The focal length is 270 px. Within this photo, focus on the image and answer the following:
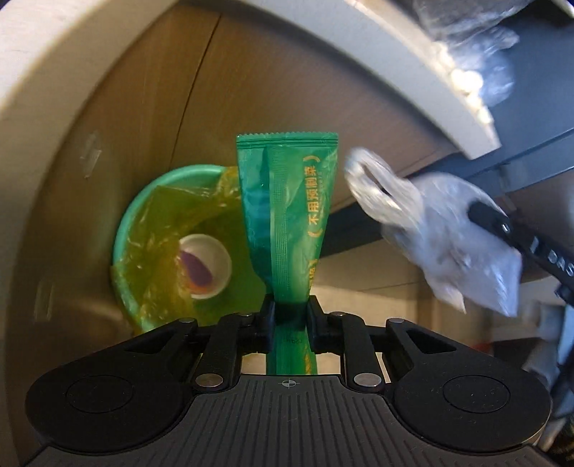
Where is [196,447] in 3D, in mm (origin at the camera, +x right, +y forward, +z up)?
(-18, 39, -41)

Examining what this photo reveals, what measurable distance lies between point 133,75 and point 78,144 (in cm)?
9.4

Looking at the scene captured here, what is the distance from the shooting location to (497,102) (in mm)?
297

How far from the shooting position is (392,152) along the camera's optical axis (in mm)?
364

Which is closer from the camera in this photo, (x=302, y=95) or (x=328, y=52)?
(x=328, y=52)

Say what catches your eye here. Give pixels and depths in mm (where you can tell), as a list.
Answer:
- green pail (143, 194)
- white cup (204, 266)
- flat sachet (287, 215): 107 mm
- yellow liner (168, 223)

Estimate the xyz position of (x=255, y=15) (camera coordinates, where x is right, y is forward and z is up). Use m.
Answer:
(-0.032, 0.191, 0.215)

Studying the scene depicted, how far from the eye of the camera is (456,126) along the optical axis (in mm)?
277

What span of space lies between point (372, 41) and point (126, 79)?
9.07 inches

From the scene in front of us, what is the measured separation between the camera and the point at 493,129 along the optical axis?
0.309m

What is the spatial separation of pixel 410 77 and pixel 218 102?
0.235 m

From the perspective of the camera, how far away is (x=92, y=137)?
0.524 ft

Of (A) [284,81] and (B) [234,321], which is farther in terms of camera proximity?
(A) [284,81]

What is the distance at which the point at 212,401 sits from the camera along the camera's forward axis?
53mm

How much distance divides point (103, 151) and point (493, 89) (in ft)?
1.776

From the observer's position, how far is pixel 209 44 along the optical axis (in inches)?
8.76

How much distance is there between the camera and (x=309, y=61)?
243 millimetres
